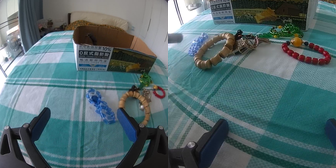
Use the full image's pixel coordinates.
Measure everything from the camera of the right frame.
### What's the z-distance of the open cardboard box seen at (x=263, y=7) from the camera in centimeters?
22.0 centimetres

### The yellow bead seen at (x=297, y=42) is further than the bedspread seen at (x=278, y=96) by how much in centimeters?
4.8 centimetres

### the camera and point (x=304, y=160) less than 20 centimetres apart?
Yes

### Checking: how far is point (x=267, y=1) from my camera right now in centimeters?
20.4 centimetres

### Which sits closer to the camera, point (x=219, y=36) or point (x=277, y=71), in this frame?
Point (x=277, y=71)

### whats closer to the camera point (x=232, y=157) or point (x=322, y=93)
Point (x=232, y=157)

